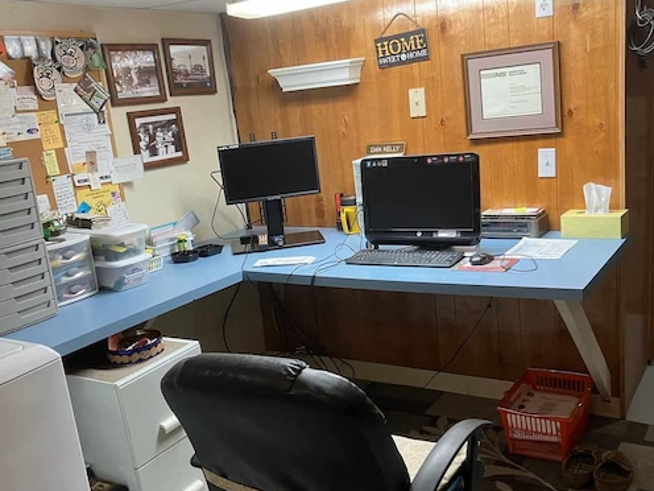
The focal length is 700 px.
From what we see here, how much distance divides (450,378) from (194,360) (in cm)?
216

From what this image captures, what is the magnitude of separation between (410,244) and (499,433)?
2.95ft

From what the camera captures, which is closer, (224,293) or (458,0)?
(458,0)

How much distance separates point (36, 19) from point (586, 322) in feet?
8.05

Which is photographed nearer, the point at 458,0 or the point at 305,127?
the point at 458,0

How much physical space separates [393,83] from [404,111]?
14 centimetres

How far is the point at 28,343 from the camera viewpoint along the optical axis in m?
1.92

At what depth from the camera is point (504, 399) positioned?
2.92 m

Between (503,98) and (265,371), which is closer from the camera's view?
(265,371)

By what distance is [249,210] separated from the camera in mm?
3873

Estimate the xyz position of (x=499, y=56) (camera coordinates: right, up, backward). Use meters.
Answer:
(0.72, 0.79, -2.95)

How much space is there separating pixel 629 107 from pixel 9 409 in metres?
2.46

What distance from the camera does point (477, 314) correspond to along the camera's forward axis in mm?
3302

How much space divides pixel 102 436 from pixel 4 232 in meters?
0.73

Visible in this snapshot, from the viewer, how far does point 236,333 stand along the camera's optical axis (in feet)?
12.7

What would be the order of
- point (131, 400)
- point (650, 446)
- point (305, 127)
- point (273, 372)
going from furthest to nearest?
point (305, 127) > point (650, 446) > point (131, 400) > point (273, 372)

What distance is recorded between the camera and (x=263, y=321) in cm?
405

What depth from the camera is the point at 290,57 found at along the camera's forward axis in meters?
3.52

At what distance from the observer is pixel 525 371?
10.4ft

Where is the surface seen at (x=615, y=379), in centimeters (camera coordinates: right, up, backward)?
(125, -58, -298)

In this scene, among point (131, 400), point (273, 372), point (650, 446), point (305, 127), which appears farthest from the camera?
point (305, 127)

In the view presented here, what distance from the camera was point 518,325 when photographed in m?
3.20

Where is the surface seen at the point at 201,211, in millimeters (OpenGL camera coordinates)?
(-643, 171, -3632)
